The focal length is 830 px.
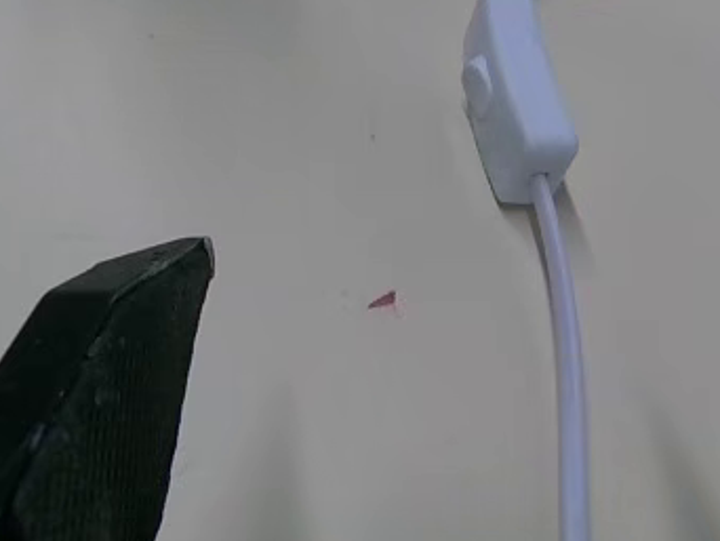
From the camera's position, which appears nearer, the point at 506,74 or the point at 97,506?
the point at 97,506

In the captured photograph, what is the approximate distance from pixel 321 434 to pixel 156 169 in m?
0.074

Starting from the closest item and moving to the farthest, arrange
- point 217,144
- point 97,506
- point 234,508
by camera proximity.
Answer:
point 97,506, point 234,508, point 217,144

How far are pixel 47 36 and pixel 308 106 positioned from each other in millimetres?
69

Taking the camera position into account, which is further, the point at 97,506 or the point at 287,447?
the point at 287,447

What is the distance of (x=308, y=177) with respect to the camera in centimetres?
20.1

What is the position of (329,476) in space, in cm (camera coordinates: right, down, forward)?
(-0.6, 4.0, 16.7)

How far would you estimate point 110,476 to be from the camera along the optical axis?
0.075m

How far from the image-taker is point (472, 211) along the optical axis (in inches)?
7.96

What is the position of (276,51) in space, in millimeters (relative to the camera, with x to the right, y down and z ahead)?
(-22, -59, 219)

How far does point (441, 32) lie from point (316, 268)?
0.280 feet

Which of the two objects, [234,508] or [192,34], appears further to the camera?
[192,34]

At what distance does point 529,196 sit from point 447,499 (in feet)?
0.243

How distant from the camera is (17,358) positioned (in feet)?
0.233

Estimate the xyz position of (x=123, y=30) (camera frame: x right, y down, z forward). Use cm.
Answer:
(-6.2, -6.3, 21.6)

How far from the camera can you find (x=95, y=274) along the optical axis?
0.283ft

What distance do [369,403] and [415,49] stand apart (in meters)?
0.103

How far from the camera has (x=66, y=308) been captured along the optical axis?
3.02 inches

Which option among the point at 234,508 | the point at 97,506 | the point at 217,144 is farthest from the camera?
the point at 217,144

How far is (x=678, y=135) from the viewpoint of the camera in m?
0.223

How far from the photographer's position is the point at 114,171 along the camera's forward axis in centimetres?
19.5

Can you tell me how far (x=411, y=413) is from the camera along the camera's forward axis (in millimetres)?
175
